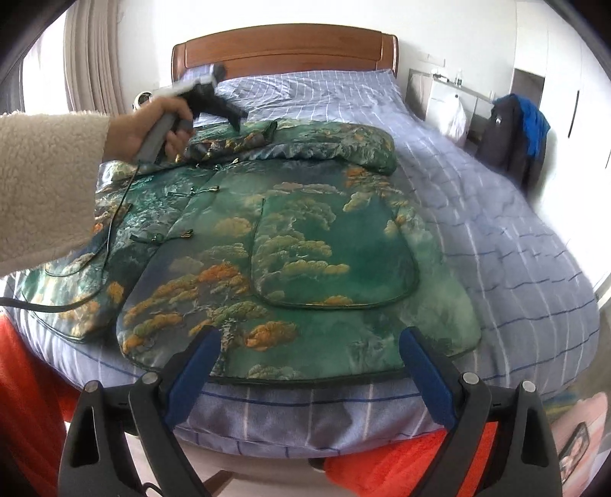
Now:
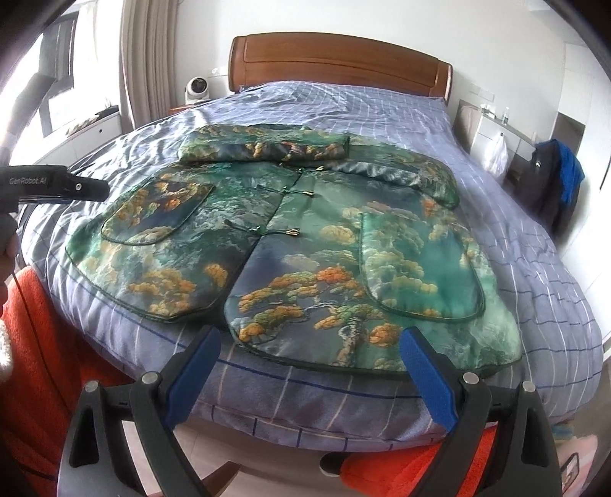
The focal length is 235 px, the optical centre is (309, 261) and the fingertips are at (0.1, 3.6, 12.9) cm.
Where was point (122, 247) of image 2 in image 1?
[58, 279]
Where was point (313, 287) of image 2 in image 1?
[194, 290]
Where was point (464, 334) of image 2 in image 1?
[389, 321]
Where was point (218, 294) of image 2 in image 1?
[114, 310]
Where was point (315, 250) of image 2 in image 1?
[204, 249]
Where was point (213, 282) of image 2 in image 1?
[110, 300]
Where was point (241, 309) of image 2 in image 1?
[124, 323]
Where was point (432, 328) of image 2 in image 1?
[337, 320]
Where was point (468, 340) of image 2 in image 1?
[393, 329]
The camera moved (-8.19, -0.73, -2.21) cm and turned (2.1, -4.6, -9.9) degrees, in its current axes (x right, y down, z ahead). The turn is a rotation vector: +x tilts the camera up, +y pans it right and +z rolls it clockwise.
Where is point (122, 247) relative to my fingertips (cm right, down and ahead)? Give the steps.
In image 1: (58, 279)
Lens distortion: too large to triangulate
Estimated depth: about 20.3 cm
Right of the camera: about -21.1 cm
Down from the camera: about -1.6 cm
Offset = (right, down, depth) - fingertips = (-21.1, -1.6, 20.3) - (0.1, 3.6, 12.9) = (-21.2, -5.2, 7.4) cm
Between the fingers? no
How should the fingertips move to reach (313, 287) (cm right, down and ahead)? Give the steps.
In image 1: (194, 290)
Lens distortion: too large to triangulate
Estimated depth: about 19.2 cm
Right of the camera = (x - centre x) * depth / focal length = (313 - 309) * 19.2 / 235 = 0.3 cm
Down from the camera = (y - centre y) * depth / focal length = (287 - 261) * 19.2 / 235 = 2.1 cm
Offset = (right, down, depth) - fingertips = (0.3, 2.1, 19.2) - (0.1, 3.6, 12.9) = (0.2, -1.5, 6.3) cm
Between the fingers? no
